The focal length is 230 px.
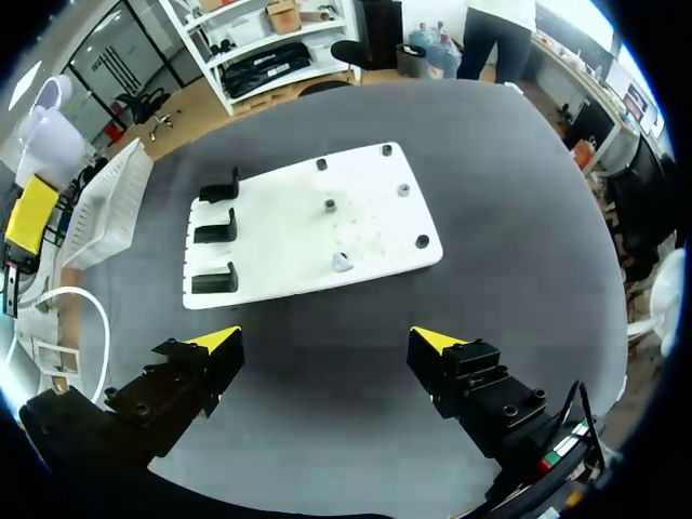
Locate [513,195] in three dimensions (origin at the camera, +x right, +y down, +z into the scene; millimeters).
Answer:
(227, -72, 217)

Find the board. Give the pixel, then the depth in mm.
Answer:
(270, 254), 235 mm

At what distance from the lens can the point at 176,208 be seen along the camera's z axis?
303 millimetres

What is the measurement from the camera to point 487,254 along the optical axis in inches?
7.94

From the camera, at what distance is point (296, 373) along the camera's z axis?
0.643ft

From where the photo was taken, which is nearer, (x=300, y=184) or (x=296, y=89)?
(x=300, y=184)

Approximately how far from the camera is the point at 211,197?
258 mm

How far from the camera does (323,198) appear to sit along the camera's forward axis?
247 mm

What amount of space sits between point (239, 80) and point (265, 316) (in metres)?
1.972

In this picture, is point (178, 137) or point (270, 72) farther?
point (178, 137)

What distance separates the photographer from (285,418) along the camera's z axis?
0.180 meters

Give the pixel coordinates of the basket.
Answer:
(104, 211)

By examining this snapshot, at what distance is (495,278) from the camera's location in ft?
0.629

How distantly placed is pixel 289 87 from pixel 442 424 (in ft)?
7.081

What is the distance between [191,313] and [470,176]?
0.382 meters

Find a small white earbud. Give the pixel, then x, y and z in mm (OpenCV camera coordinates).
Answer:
(341, 262), at (7, 9, 203)

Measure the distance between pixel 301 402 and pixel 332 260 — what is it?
14.6cm

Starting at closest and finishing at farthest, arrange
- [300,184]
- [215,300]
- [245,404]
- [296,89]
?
[245,404]
[215,300]
[300,184]
[296,89]

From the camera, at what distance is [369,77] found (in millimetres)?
1500

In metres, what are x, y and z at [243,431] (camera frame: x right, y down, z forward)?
(-0.098, 0.197, 0.178)
